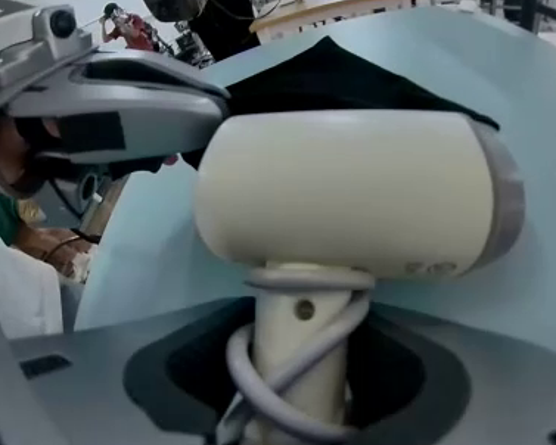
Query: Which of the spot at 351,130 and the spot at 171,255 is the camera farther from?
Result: The spot at 171,255
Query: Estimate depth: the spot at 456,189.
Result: 6.1 cm
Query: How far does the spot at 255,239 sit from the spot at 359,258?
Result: 3.7 cm
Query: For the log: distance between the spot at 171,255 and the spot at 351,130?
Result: 20.0 cm
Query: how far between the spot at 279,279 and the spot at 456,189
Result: 6.8 cm
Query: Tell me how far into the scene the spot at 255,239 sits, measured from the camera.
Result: 8.1 cm
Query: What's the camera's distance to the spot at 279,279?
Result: 7.8 cm
